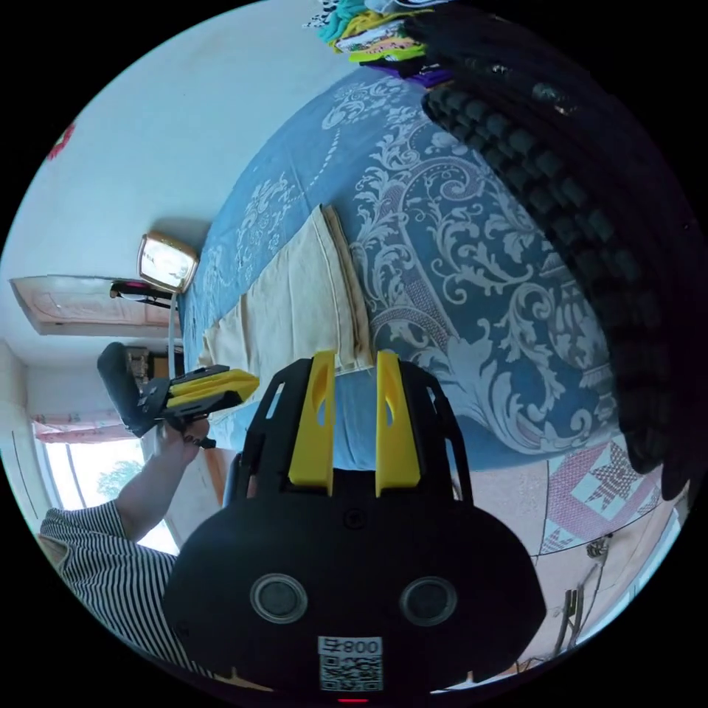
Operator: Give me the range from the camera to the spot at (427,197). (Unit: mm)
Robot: 236 mm
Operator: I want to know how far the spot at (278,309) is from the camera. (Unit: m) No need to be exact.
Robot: 0.44 m
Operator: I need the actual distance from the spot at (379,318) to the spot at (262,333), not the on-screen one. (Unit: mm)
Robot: 322 mm
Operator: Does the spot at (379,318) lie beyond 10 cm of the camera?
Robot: yes
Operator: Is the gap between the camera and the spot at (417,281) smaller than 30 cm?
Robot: yes
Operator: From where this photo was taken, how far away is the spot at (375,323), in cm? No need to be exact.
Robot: 29 cm
